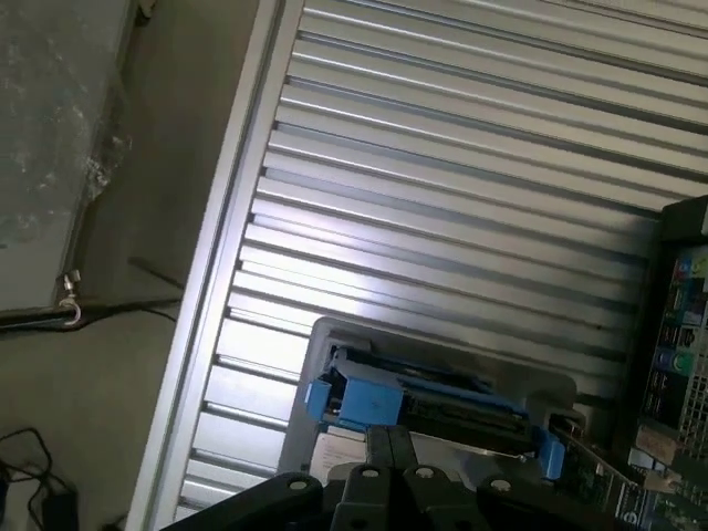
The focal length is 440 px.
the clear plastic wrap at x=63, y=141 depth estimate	1.045 metres
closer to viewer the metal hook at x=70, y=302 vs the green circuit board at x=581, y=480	the green circuit board
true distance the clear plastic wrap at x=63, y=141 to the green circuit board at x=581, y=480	1.230 metres
